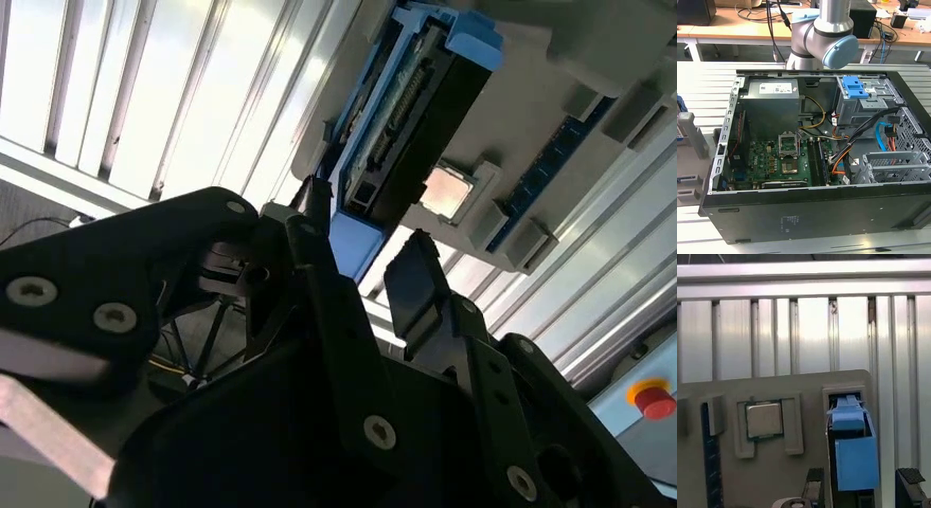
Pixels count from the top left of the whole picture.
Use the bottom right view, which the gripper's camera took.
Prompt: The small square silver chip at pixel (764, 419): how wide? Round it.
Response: Best guess: 3 centimeters.

